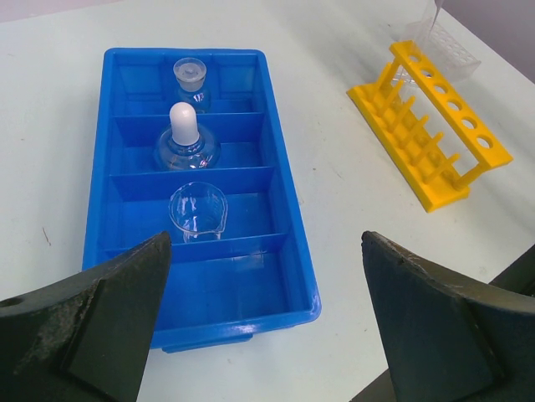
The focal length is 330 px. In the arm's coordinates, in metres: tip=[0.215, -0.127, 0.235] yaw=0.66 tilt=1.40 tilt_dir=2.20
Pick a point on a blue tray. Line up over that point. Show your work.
Blue tray: at (236, 286)
Where the gripper would land: (240, 326)
Gap right in the picture ≈ -0.006 m
Gap up in the picture ≈ 0.040 m
Picture right, in the arm's axes = (cos(yaw), sin(yaw)) = (cos(0.66), sin(0.66)) = (0.790, 0.613)
Picture up, in the arm's axes = (-sin(yaw), cos(yaw)) = (-0.613, 0.790)
Move = gap right × picture right + gap up × picture up = -0.006 × (0.790, 0.613) + 0.040 × (-0.613, 0.790) = (-0.029, 0.028) m
Goal = tip + move = (0.215, -0.127) + (-0.029, 0.028) = (0.186, -0.099) m
Length of the move = √((-0.029)² + 0.028²) = 0.040 m
Lined up before moving (within 0.02 m)? 0.040 ≥ 0.02, so no
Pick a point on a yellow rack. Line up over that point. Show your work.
Yellow rack: at (430, 172)
Where the gripper would land: (240, 326)
Gap right in the picture ≈ 0.262 m
Gap up in the picture ≈ 0.209 m
Picture right, in the arm's axes = (cos(yaw), sin(yaw)) = (cos(0.66), sin(0.66)) = (0.790, 0.613)
Picture up, in the arm's axes = (-sin(yaw), cos(yaw)) = (-0.613, 0.790)
Move = gap right × picture right + gap up × picture up = 0.262 × (0.790, 0.613) + 0.209 × (-0.613, 0.790) = (0.079, 0.326) m
Goal = tip + move = (0.215, -0.127) + (0.079, 0.326) = (0.294, 0.199) m
Length of the move = √(0.079² + 0.326²) = 0.335 m
Lined up before moving (within 0.02 m)? 0.335 ≥ 0.02, so no
